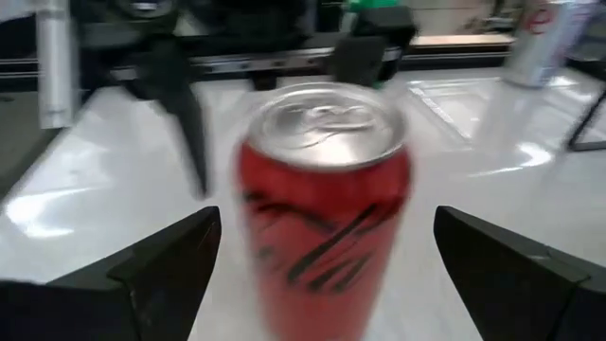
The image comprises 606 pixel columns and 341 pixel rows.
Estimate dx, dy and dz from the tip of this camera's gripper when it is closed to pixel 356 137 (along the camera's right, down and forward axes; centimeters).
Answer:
(0.7, -2.9, -0.8)

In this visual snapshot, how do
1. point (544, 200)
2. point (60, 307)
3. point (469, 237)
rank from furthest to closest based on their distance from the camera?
point (544, 200) > point (469, 237) > point (60, 307)

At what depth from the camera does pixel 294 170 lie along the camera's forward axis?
0.095 metres

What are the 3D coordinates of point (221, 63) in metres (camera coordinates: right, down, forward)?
(-0.048, -0.063, 0.182)

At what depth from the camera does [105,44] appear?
15.7 cm

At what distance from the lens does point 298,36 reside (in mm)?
182

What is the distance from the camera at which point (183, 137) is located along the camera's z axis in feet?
0.540

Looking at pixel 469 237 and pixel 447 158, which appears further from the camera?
pixel 447 158

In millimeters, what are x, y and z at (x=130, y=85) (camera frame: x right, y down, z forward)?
(-101, -50, 179)

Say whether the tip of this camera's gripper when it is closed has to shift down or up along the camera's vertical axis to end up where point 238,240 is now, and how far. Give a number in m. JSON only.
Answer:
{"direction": "down", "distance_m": 0.032}

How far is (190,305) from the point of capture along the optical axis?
0.274 ft

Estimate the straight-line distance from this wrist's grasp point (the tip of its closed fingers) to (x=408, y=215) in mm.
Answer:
150

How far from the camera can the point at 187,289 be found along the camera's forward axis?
8.1 cm

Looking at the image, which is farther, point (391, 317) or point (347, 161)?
point (391, 317)

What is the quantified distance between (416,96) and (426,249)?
0.848ft

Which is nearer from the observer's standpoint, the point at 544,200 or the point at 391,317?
the point at 391,317

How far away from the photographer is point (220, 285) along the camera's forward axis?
19.2 cm

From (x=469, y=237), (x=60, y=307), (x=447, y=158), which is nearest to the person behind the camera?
(x=60, y=307)

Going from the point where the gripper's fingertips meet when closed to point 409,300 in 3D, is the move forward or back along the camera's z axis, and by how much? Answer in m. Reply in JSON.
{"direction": "forward", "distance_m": 0.075}

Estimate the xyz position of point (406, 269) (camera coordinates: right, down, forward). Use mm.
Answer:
(69, 65, 201)

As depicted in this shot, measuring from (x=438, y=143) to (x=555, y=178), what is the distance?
10.4 centimetres

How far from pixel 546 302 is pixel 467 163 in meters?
0.253

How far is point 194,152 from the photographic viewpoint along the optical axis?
0.162m

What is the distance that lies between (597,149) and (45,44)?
60.0cm

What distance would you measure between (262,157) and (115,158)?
0.260m

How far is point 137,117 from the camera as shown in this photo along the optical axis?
362 mm

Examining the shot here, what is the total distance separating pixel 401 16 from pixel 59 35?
38.1 centimetres
